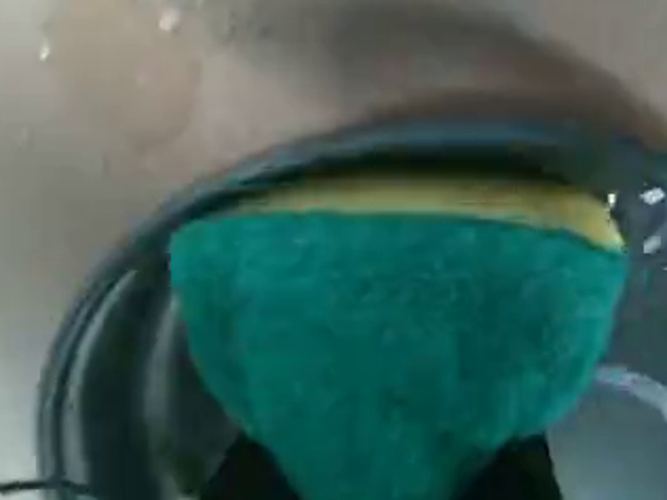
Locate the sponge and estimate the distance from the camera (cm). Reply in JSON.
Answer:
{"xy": [387, 353], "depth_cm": 12.1}

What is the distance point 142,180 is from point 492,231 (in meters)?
0.077

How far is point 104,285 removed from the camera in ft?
0.466

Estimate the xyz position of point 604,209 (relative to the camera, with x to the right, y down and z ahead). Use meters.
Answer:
(0.045, -0.007, 0.130)

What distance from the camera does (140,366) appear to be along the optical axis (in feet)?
0.574

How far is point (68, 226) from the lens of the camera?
0.568ft

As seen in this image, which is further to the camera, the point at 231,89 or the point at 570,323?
the point at 231,89

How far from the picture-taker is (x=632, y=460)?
0.173 meters

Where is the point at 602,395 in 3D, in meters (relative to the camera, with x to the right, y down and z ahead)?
(0.056, 0.030, 0.166)

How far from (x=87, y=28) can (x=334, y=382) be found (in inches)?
3.09

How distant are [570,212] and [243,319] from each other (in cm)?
5.2

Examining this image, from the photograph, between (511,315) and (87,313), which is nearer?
(511,315)

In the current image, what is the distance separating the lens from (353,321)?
12.0 cm

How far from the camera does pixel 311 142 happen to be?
152 mm

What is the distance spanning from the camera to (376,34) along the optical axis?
139 millimetres

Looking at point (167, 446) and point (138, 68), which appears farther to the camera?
point (167, 446)

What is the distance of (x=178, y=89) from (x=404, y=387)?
0.070m

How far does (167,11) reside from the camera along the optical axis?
145mm
